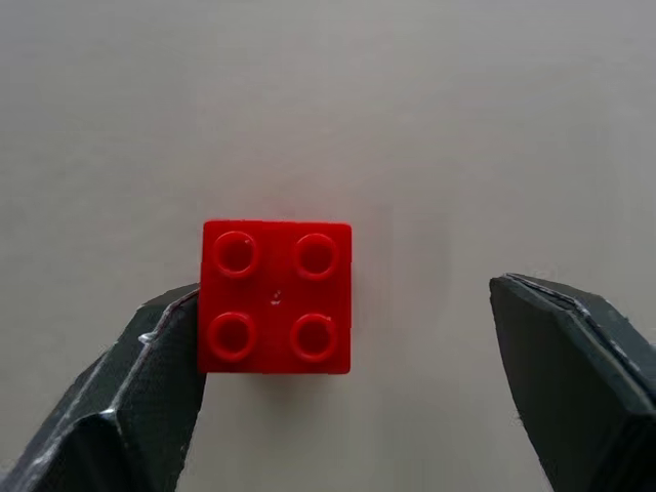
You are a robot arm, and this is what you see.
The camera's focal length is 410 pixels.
### Which lies at the greater depth: the red cube located at <277, 298> or point <375, 300>? Answer in a sentence.
Point <375, 300> is the farther one.

### Which lies at the greater depth: point <150, 200> or point <323, 345>? Answer in a sentence.
Point <150, 200> is the farther one.

### Which lies at the greater depth: point <257, 173> or point <208, 258>? Answer in a sentence.
Point <257, 173> is the farther one.

### Which lies at the greater depth: point <211, 218> or point <611, 318>? Answer in a sentence.
Point <211, 218> is the farther one.

### If you measured straight from point <375, 300> to the red cube located at <277, 298> with a ruler, what would you get? Tell me briefly.
Estimated: 4cm.

